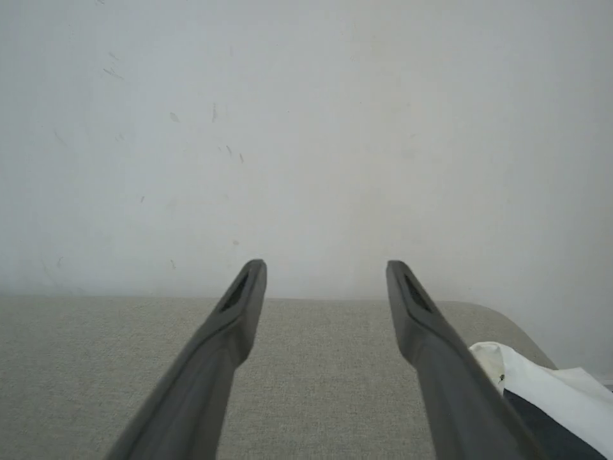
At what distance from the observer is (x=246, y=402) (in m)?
0.300

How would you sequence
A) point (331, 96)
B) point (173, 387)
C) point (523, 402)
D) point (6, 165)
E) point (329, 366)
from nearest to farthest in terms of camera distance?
1. point (173, 387)
2. point (523, 402)
3. point (329, 366)
4. point (331, 96)
5. point (6, 165)

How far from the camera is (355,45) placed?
17.19 inches

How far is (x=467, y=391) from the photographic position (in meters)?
0.061

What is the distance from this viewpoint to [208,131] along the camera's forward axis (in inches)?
19.78

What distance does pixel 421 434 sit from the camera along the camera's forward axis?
0.268 meters

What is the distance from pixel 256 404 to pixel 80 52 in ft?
1.776

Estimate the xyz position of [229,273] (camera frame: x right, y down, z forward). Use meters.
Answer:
(-0.146, 0.082, 0.608)

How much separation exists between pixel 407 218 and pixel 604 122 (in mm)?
336

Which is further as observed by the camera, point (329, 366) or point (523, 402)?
point (329, 366)

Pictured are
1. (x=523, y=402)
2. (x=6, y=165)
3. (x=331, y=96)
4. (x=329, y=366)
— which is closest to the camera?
(x=523, y=402)

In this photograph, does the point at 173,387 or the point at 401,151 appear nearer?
the point at 173,387

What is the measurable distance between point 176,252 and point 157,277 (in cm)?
7.4

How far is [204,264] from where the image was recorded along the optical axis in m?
0.606

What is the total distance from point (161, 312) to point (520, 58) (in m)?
0.625

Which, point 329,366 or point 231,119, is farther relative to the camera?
point 231,119

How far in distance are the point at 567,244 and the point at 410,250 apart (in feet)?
0.933

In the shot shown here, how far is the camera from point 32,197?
57.6 centimetres

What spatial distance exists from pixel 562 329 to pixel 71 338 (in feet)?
2.753

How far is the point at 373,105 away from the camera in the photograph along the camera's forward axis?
1.528 feet

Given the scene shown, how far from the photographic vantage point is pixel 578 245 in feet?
1.730

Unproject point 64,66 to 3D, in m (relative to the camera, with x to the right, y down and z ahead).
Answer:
(-0.365, -0.247, 0.478)

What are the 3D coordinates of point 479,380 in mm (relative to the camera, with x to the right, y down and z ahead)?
(36, 31, 63)
